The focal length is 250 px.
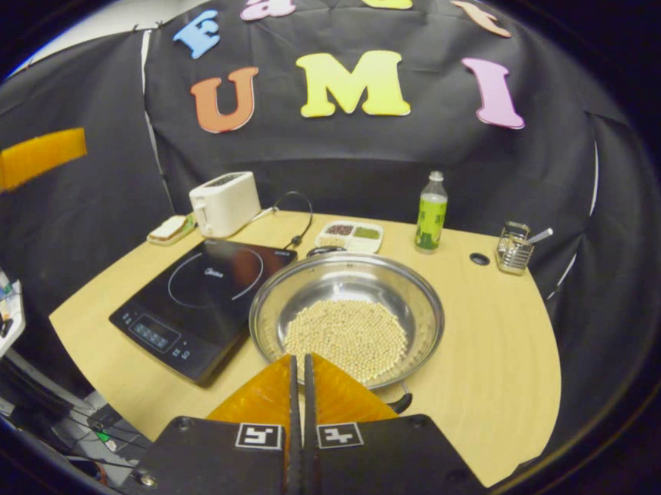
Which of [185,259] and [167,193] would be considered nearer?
[185,259]

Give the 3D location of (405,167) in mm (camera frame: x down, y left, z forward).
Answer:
(-292, -246, 731)

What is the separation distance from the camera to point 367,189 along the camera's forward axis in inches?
31.52

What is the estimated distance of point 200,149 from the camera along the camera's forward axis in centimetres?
81.8

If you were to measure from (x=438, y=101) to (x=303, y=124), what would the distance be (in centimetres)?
45.5

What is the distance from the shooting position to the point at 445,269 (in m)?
0.515

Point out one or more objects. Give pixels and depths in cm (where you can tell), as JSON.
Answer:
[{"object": "divided tray", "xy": [348, 236], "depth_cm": 62.6}, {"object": "small holder", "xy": [515, 247]}, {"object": "green bottle", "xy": [432, 212], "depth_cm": 51.4}, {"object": "white toaster", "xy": [223, 203], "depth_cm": 59.9}, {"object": "steel pot", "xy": [348, 317], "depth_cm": 38.5}, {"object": "black cable", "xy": [312, 219]}]

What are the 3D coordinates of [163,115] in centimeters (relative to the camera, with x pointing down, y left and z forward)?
(-67.8, 69.0, 73.8)

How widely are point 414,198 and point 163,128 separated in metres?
1.066

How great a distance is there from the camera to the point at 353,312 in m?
0.393

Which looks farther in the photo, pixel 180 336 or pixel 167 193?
pixel 167 193

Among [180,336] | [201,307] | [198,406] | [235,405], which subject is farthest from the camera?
[201,307]

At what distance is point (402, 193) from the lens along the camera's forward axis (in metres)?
0.779

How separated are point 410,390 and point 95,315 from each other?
64.6 centimetres

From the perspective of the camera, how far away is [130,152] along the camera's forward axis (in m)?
0.682

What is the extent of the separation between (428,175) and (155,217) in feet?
3.627

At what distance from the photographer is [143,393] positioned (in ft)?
0.732

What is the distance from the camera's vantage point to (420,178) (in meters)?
0.736
